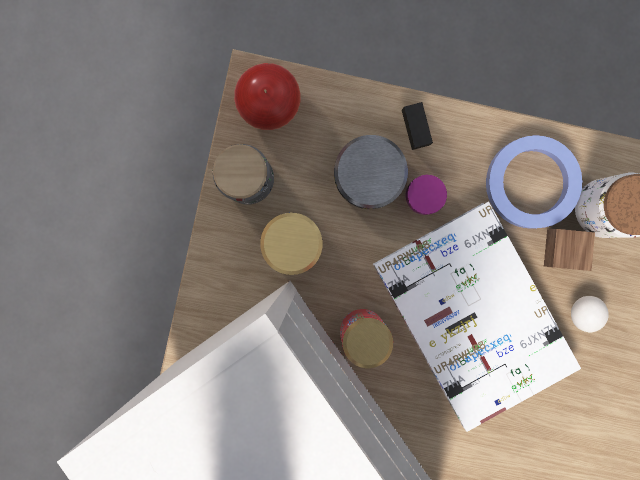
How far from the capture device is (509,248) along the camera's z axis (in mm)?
1070

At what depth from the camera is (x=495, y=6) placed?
6.727ft

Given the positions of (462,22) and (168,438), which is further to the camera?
(462,22)

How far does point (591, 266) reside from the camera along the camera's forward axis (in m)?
1.062

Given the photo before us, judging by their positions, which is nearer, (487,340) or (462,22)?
(487,340)

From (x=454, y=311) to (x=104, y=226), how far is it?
116.9 cm

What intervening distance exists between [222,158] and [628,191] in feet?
1.412

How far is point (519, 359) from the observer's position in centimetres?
107.0

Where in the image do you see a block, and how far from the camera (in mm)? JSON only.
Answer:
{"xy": [417, 126], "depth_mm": 1076}

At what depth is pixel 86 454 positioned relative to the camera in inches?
23.74

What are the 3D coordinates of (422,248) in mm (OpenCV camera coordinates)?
(118, 10, 1070)

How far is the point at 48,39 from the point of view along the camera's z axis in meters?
2.050

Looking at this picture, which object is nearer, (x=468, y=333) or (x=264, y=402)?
(x=264, y=402)

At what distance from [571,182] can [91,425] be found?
1.339 meters

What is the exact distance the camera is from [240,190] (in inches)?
38.84

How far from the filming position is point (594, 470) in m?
1.106

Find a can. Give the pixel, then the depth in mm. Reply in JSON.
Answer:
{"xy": [370, 172], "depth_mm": 1071}

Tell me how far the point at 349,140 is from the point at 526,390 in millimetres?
356

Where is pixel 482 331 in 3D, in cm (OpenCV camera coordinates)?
(18.6, 10.5, 107.0)
